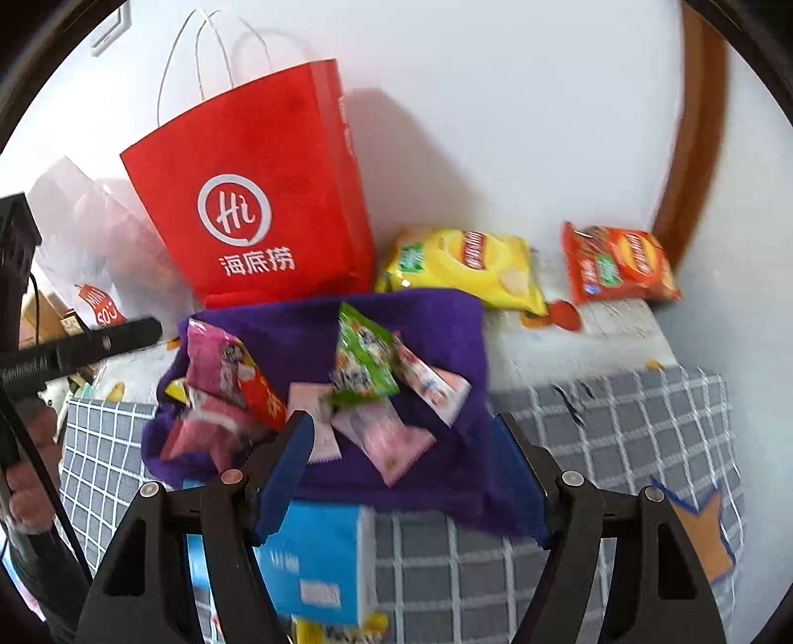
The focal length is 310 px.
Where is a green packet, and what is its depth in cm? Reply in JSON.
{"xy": [362, 356], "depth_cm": 22.8}
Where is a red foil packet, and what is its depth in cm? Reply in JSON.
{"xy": [260, 396], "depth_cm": 24.1}
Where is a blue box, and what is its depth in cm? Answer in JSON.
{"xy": [317, 560], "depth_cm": 14.5}
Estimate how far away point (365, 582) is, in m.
0.148
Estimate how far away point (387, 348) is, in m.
0.249
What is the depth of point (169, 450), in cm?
19.0
